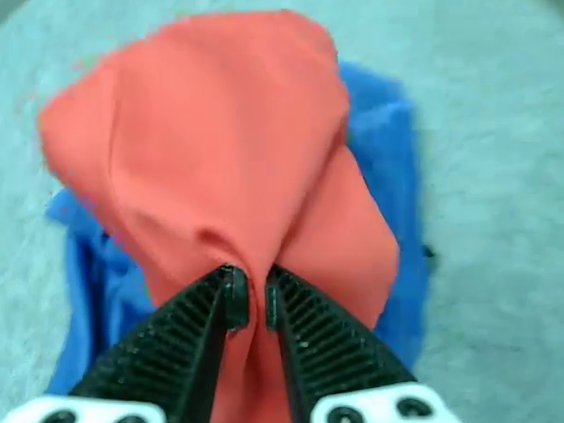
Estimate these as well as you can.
the red shirt located at (223, 140) depth ... 13.6 cm
the point at (301, 231) depth ... 14.6 cm
the point at (544, 250) depth ... 29.3 cm
the point at (46, 20) depth ... 32.4 cm
the point at (515, 228) depth ... 29.6 cm
the point at (484, 232) depth ... 29.6 cm
camera depth of the point at (444, 189) ... 30.1 cm
the point at (208, 140) range from camera ... 13.6 cm
